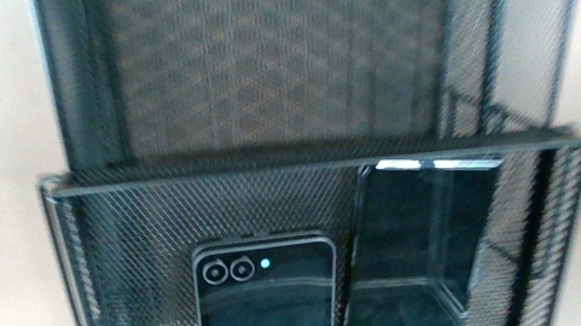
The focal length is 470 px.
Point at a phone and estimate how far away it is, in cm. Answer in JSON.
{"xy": [263, 289], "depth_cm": 23.8}
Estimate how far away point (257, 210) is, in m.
0.230
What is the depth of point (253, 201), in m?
0.228
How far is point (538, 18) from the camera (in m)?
0.240
